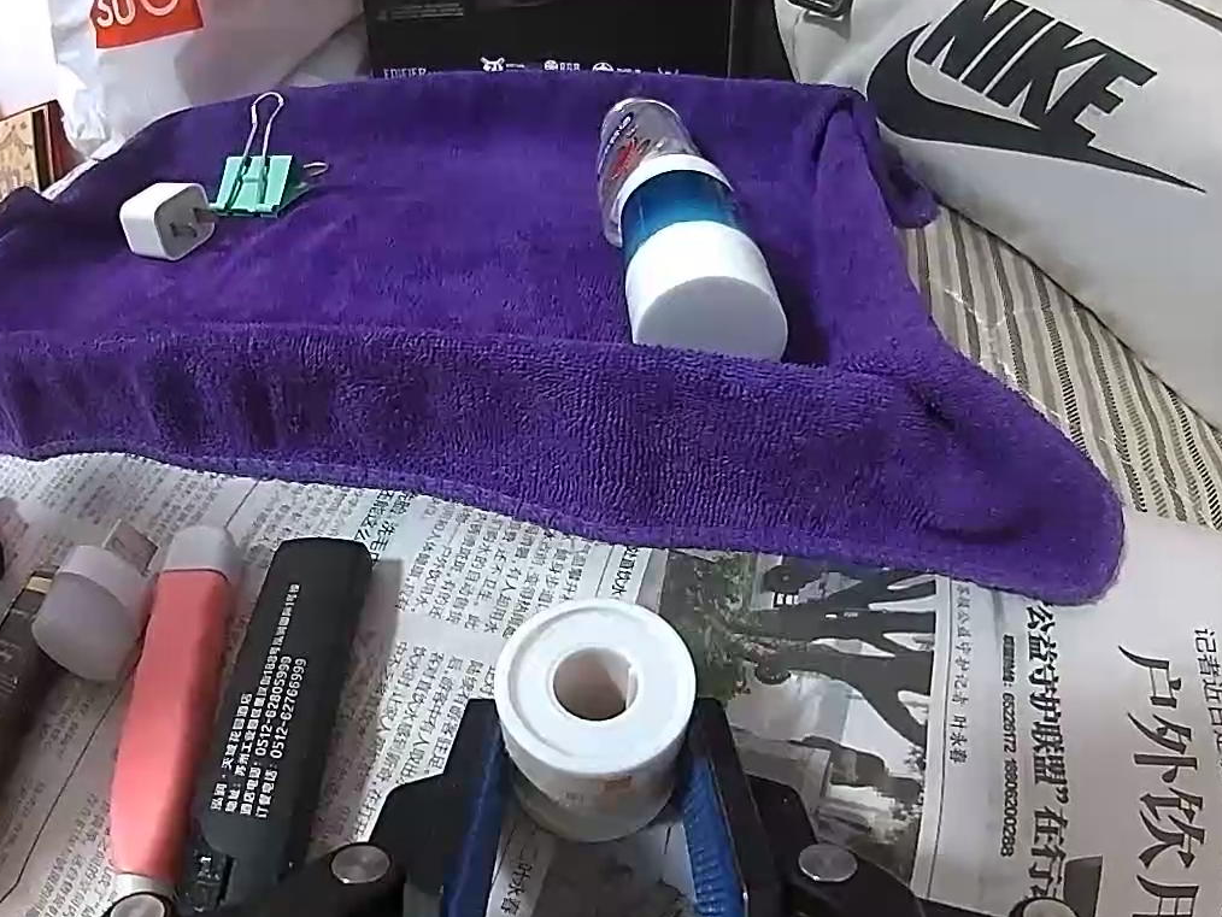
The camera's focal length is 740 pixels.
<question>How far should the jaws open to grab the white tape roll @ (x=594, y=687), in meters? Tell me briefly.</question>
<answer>Probably around 0.027 meters.</answer>
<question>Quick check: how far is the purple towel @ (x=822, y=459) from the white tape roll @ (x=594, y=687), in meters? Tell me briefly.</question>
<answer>The distance is about 0.062 meters.</answer>
